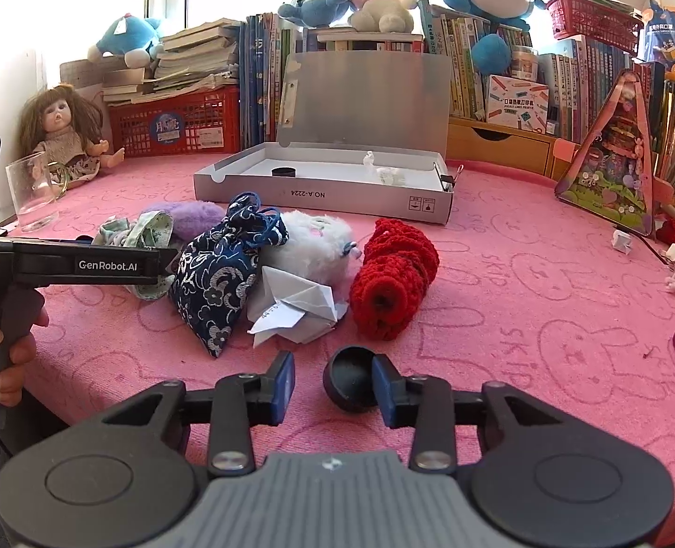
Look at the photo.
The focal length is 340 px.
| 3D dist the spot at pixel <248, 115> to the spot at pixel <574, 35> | 69.7 cm |
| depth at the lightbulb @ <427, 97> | lightbulb not visible |
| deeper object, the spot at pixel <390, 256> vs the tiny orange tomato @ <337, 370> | tiny orange tomato not visible |
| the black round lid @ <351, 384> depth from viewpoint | 15.6 cm |
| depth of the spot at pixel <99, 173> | 59.6 cm |
